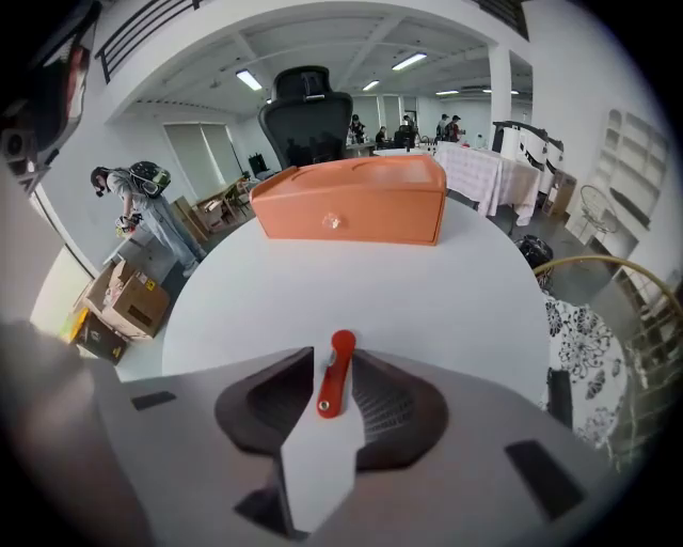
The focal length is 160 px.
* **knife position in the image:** (332, 386)
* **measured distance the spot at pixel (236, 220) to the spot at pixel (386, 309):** 153.5 inches
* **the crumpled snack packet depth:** crumpled snack packet not found
